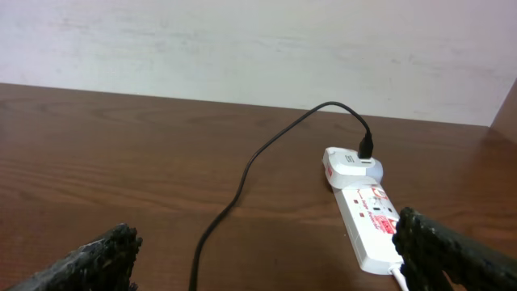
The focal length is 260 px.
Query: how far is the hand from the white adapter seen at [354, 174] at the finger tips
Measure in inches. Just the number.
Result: 10.6
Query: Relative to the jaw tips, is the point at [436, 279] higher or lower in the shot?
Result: lower
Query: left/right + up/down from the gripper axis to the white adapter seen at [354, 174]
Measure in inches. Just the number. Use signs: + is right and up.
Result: [4.9, -4.0]
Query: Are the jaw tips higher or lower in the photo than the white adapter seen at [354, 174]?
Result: lower
